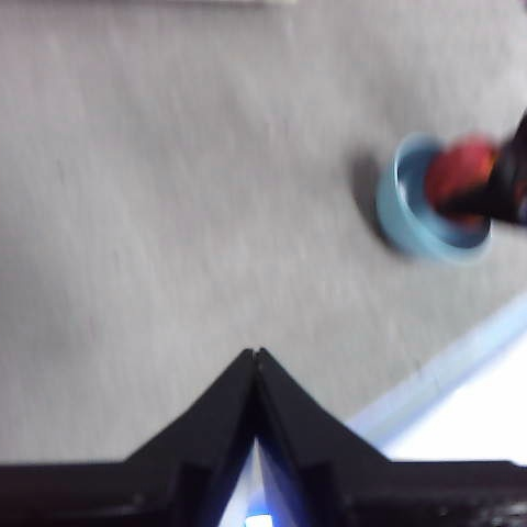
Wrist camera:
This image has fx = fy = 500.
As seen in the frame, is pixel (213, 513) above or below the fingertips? below
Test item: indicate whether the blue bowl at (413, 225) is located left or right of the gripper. right
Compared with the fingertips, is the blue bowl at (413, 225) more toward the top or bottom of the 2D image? top
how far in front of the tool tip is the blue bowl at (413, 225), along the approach about 31.7 centimeters
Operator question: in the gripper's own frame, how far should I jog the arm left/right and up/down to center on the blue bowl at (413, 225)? right by 13.8 centimeters; down by 5.0 centimeters
